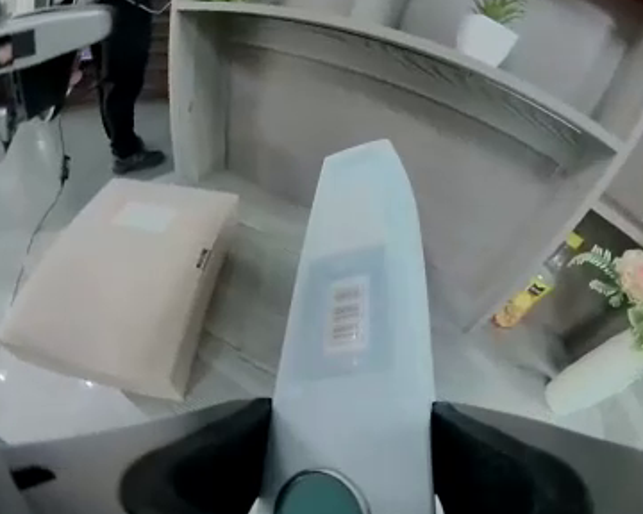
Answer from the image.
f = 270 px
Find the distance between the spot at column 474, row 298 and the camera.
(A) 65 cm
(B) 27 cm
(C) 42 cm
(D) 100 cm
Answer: (C)
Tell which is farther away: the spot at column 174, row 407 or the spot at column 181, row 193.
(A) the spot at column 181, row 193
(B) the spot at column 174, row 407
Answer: (A)
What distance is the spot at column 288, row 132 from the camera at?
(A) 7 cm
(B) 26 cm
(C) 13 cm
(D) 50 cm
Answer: (D)
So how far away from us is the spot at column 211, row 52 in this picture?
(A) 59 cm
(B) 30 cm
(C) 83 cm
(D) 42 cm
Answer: (D)
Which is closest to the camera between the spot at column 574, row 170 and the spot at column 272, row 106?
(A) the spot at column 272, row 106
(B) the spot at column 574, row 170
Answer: (B)
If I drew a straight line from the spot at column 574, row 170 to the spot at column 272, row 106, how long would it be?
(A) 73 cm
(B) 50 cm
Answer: (B)
